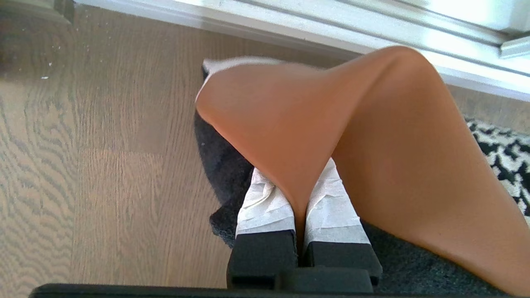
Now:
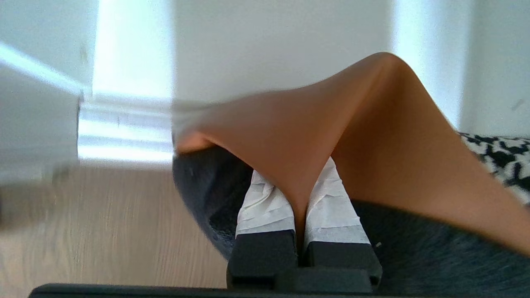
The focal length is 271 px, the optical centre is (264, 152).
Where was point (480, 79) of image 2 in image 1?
out of view
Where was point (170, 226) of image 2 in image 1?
[182, 97]
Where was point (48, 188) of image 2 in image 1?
[51, 32]
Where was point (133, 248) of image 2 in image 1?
[142, 116]
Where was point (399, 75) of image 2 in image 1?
moved
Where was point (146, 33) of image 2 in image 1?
out of view
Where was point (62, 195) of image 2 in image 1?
[67, 43]
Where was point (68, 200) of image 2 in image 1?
[74, 50]
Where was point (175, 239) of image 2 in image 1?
[186, 112]
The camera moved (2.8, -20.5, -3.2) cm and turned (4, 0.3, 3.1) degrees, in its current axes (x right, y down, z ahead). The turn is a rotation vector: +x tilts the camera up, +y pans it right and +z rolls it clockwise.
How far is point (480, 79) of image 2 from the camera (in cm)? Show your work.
Same point in image 1: out of view, so can't triangulate
Estimated depth ≈ 55.4 cm
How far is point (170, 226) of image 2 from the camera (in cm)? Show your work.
Same point in image 1: (182, 97)
Lens distortion: small
Without the rotation = (182, 97) rotated by (-4, -0.3, -3.1) degrees = (179, 121)
Shift in y = 121 - 226 = -105 px
Pixels from centre = 121 - 152 = -31 px
Depth = (focal length * move down - pixels from centre * move ahead) / shift = (271 * (-20.5) - (-31) * (-3.2)) / (-105) = (-5555.5 - 99.2) / (-105) = -5654.7 / (-105) = 53.9 cm
